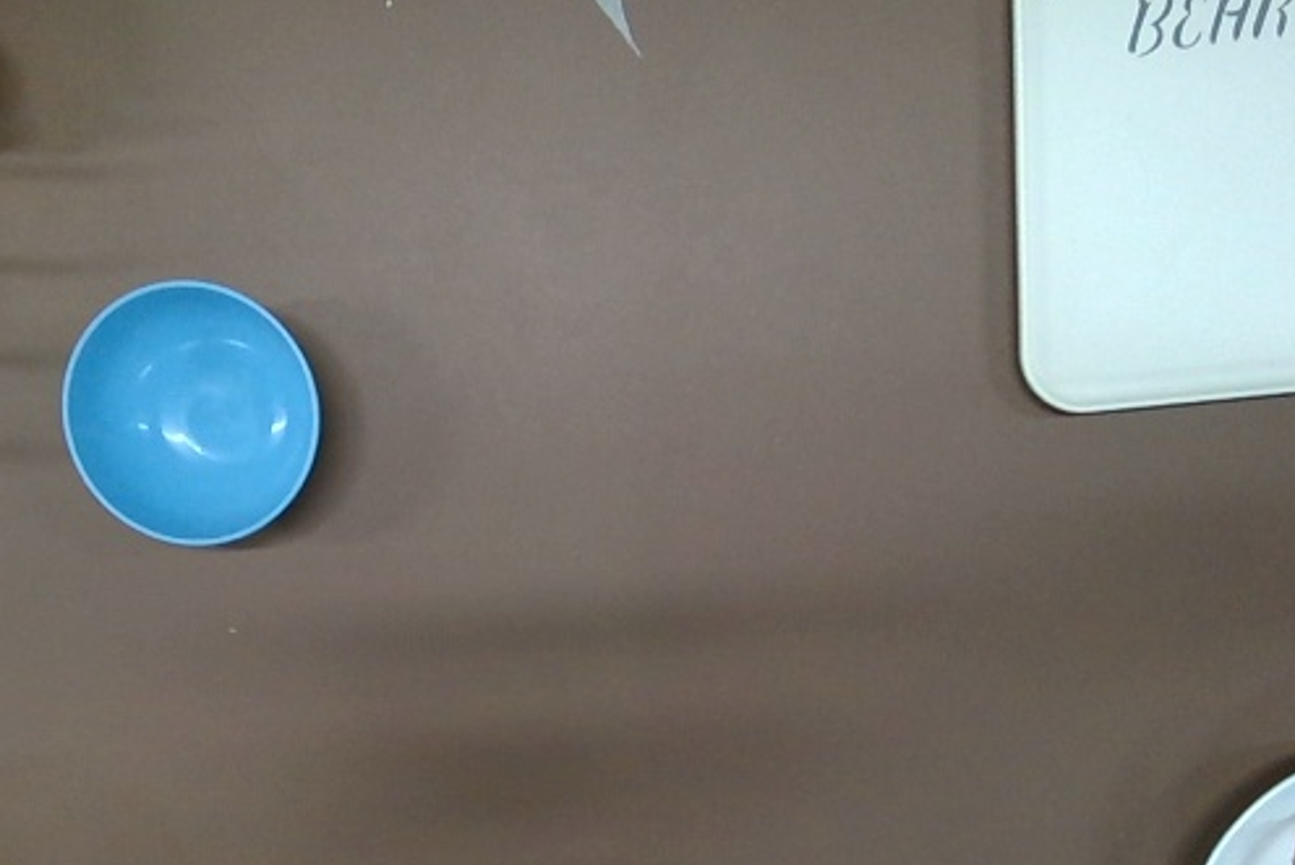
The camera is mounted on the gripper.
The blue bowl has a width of 13.6 cm.
